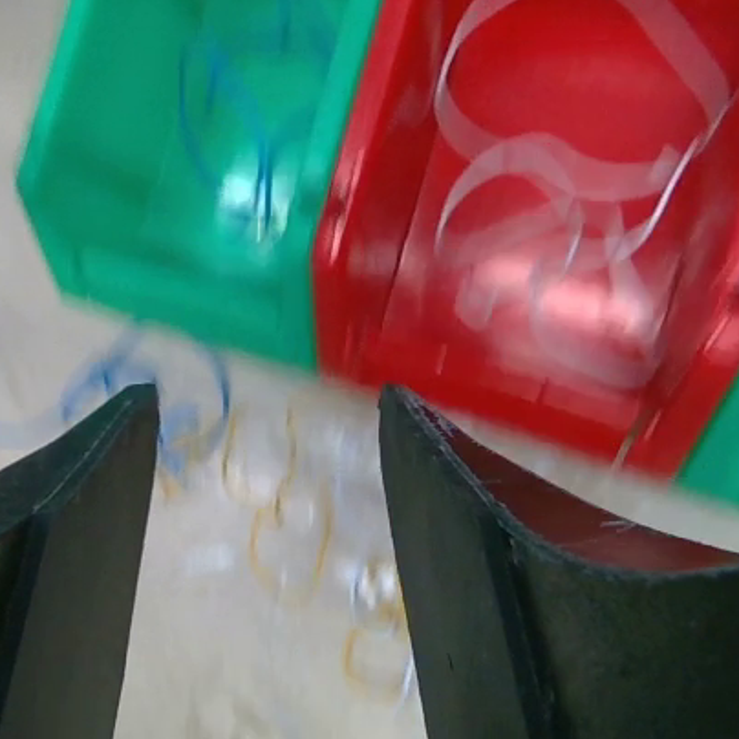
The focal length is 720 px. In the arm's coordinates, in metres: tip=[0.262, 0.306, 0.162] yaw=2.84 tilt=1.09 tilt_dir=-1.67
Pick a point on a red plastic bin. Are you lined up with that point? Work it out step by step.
Red plastic bin: at (507, 322)
Spot straight below the gripper: (407, 421)
Error right in the image ≈ 0.040 m
Error up in the image ≈ 0.037 m
Image right, in the arm's axes = (cos(yaw), sin(yaw)) = (cos(2.84), sin(2.84)) = (-0.955, 0.297)
Image up, in the arm's axes = (-sin(yaw), cos(yaw)) = (-0.297, -0.955)
Move = error right × image right + error up × image up = 0.040 × (-0.955, 0.297) + 0.037 × (-0.297, -0.955) = (-0.049, -0.023) m
New position = tip + move = (0.262, 0.306) + (-0.049, -0.023) = (0.213, 0.283) m
Length of the move = √((-0.049)² + (-0.023)²) = 0.054 m
Lined up (within 0.02 m)? 0.054 ≥ 0.02, so no
